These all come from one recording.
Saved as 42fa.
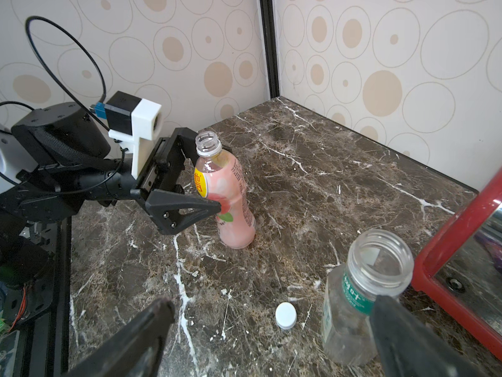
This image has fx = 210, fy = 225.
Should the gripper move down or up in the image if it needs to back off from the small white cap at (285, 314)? Up.
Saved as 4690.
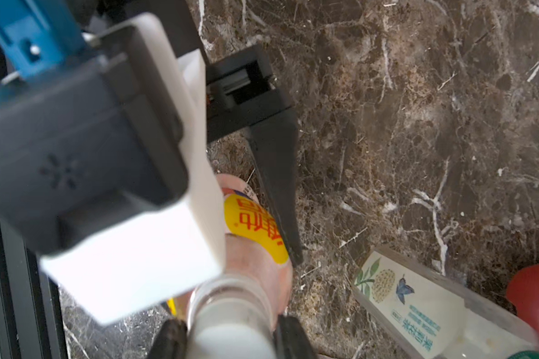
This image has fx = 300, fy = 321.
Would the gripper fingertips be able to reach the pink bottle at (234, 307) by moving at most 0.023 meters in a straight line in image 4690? Yes.
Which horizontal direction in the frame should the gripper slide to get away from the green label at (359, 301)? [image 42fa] Left.
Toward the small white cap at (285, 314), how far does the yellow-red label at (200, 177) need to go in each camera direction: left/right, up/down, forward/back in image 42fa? 0.115 meters right / 0.179 meters down / 0.017 meters forward.
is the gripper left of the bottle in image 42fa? No.
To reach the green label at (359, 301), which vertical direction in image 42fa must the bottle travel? Down.
